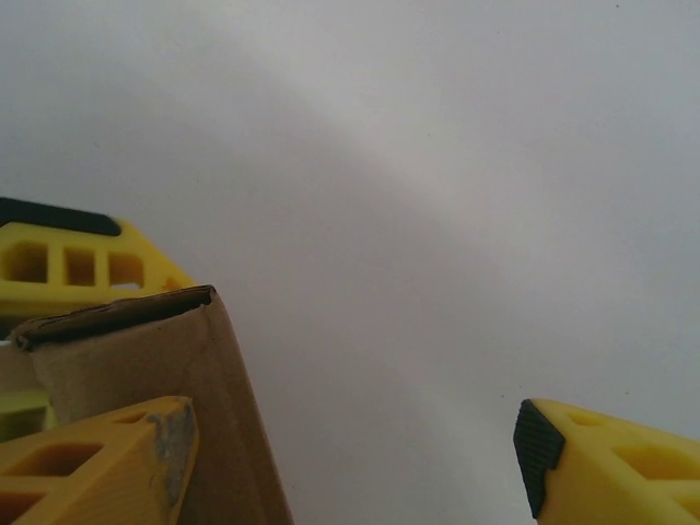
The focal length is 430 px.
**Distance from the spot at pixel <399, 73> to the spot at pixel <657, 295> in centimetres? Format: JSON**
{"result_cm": 17.9}

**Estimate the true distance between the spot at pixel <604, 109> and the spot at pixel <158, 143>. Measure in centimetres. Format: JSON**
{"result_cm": 24.4}

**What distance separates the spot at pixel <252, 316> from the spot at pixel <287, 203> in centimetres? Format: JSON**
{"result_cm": 5.7}

